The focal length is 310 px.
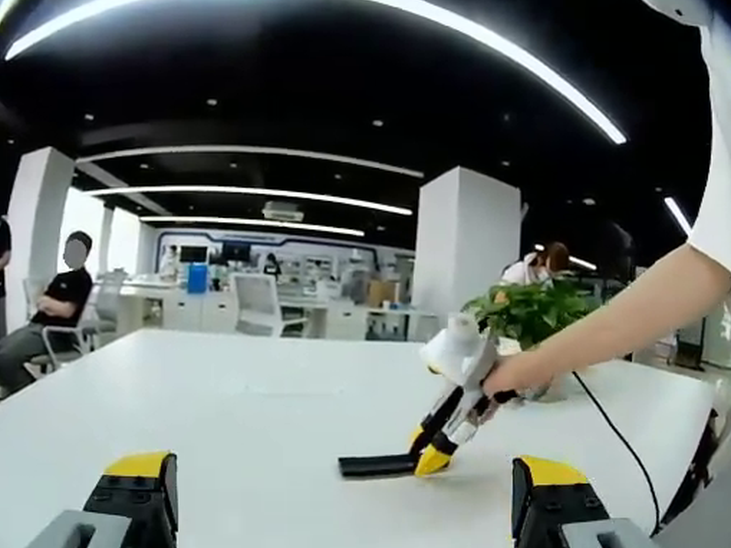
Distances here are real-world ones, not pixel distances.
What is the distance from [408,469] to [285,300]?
8.867ft

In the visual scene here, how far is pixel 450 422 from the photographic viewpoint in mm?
328

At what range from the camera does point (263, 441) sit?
1.213ft

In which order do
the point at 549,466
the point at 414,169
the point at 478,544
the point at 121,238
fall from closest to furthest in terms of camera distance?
1. the point at 549,466
2. the point at 478,544
3. the point at 414,169
4. the point at 121,238

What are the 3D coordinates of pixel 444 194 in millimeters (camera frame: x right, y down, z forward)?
(927, -948, 3421)

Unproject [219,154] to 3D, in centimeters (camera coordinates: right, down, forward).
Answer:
(-179.1, -155.4, 329.1)

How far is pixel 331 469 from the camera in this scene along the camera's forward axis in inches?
12.74

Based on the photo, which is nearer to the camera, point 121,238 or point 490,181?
point 490,181

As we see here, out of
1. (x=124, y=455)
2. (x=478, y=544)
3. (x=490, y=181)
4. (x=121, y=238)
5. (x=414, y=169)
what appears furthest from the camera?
(x=121, y=238)

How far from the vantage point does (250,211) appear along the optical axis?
5.151 metres

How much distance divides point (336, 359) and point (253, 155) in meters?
3.314

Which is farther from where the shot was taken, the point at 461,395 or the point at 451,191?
the point at 451,191

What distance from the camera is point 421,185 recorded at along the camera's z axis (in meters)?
4.200

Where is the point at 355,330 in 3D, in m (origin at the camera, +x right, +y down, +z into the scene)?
(-0.093, 0.534, 2.829)

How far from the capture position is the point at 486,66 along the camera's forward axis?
1.608 metres

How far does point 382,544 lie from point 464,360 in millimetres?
215

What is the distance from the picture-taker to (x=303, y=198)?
15.988 ft

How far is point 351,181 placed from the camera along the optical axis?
4.257m

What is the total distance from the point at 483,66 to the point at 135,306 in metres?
3.440

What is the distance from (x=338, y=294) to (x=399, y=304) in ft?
2.439

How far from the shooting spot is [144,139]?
2524mm

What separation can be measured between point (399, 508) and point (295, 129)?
3.130m
